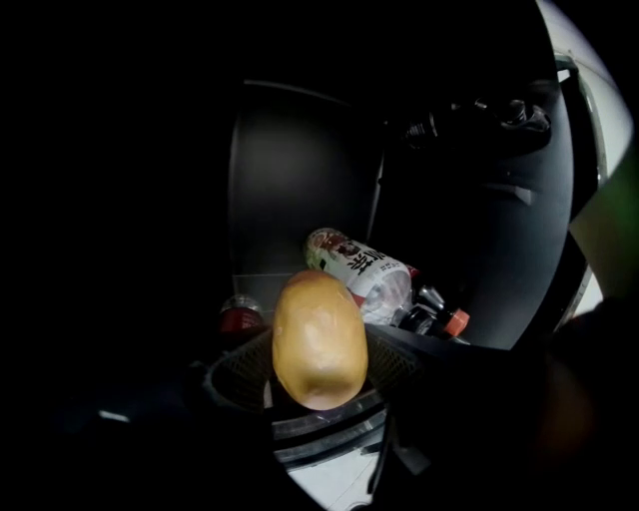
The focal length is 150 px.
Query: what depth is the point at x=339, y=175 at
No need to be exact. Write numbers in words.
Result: Twenty-seven centimetres
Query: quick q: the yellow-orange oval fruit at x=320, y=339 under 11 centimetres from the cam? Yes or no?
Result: Yes
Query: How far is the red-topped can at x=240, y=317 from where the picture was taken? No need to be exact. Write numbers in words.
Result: Eighteen centimetres
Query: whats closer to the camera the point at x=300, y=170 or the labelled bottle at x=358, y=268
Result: The labelled bottle at x=358, y=268
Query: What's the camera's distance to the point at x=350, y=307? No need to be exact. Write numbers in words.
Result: Eight centimetres
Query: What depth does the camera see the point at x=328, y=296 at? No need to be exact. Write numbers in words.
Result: Eight centimetres
